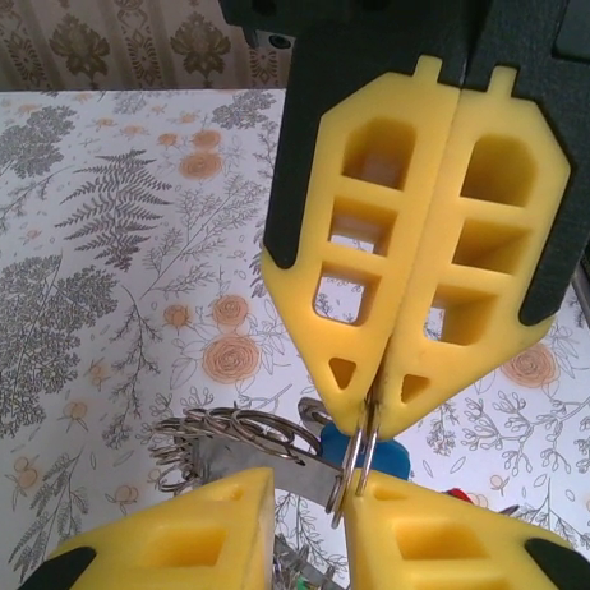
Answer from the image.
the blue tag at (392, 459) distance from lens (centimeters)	11.2
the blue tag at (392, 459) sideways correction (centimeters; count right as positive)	1.9
